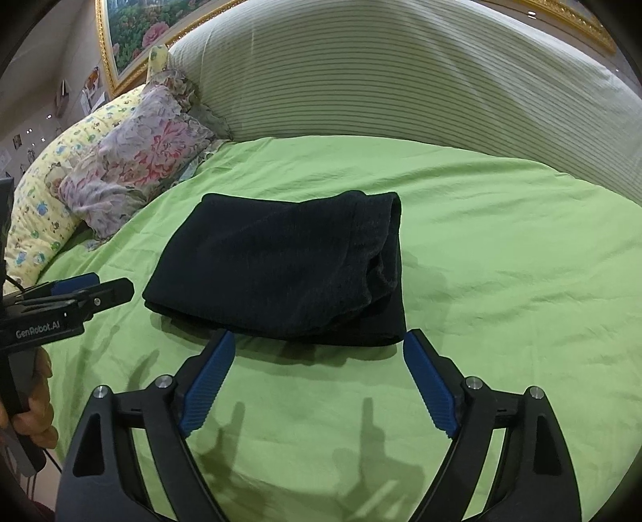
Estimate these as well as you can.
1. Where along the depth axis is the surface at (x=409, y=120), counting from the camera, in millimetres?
The depth is 359 millimetres.
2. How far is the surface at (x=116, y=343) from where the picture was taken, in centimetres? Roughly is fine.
Roughly 21 centimetres.
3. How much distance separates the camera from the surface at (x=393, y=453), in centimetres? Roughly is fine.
Roughly 13 centimetres.
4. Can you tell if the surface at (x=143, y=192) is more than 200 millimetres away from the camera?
Yes.
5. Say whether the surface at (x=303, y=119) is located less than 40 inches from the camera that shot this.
Yes.
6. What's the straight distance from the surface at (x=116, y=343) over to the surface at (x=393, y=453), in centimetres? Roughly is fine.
Estimated: 31 centimetres.
